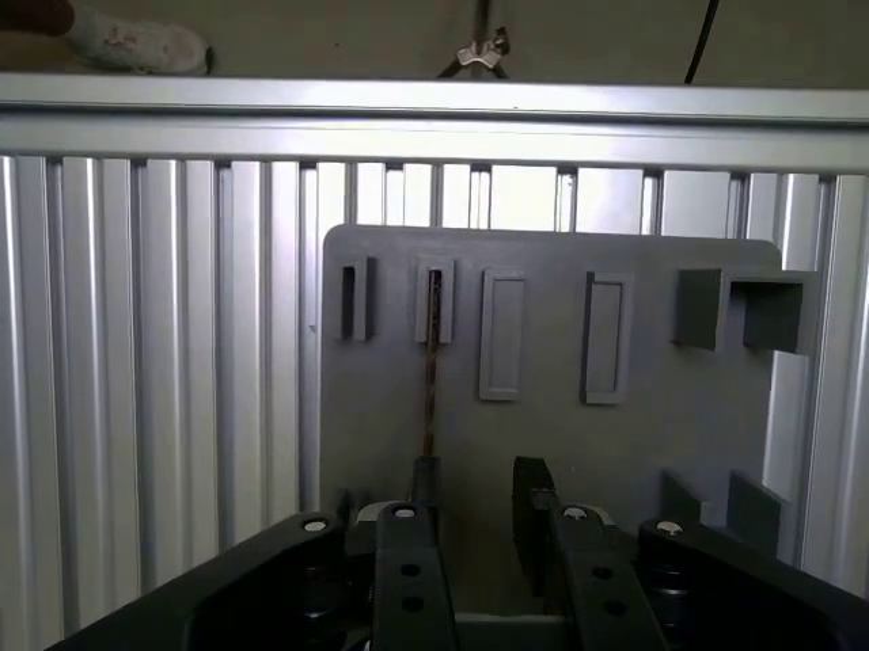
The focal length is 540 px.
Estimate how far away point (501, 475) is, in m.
0.249
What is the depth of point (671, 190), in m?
0.244
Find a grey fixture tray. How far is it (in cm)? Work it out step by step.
Location: (604, 356)
Edges: (321, 415), (764, 431)
Size in the image = √((764 - 321)² + (431 - 415)²) = 443 px
Real size ≈ 20.6 cm
Depth = focal length · real size / size in the image = 540 · 20.6 / 443 = 25.1 cm
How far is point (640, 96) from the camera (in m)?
0.239
